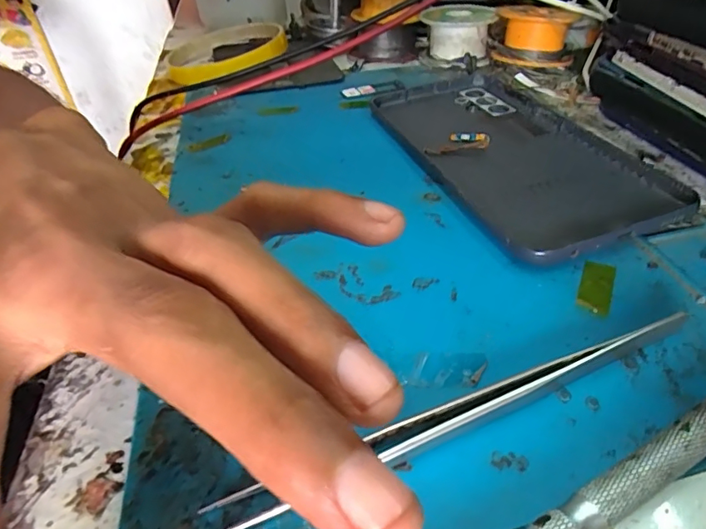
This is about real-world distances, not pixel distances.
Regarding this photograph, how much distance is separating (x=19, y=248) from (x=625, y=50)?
0.241 m

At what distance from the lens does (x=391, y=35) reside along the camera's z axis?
0.365 meters

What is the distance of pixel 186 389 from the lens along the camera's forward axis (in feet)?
0.254

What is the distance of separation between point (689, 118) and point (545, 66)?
139 mm

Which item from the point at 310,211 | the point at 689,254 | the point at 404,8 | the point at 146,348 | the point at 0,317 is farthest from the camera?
the point at 404,8

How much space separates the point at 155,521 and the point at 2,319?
0.051 m

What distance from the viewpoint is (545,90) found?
297mm

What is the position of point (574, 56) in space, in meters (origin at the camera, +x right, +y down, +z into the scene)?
(0.149, -0.140, 0.332)

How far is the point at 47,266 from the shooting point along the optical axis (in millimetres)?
107

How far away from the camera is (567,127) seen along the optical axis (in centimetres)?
23.5

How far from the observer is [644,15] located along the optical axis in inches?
8.11

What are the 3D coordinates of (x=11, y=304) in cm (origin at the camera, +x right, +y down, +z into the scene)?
(-6.6, 0.8, 10.6)

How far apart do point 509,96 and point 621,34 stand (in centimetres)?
6.4

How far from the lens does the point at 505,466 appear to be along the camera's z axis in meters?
0.114

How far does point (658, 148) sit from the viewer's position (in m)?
0.229

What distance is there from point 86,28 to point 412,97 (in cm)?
134.9

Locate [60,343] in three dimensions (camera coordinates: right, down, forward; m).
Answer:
(-0.056, 0.015, 0.103)

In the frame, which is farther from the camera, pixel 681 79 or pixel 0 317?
pixel 681 79

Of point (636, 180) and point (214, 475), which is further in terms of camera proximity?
point (636, 180)

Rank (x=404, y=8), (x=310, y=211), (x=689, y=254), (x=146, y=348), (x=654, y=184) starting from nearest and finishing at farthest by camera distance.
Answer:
(x=146, y=348) < (x=310, y=211) < (x=689, y=254) < (x=654, y=184) < (x=404, y=8)

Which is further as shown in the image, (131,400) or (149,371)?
(131,400)

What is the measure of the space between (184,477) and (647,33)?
0.768ft

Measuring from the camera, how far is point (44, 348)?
0.104 m
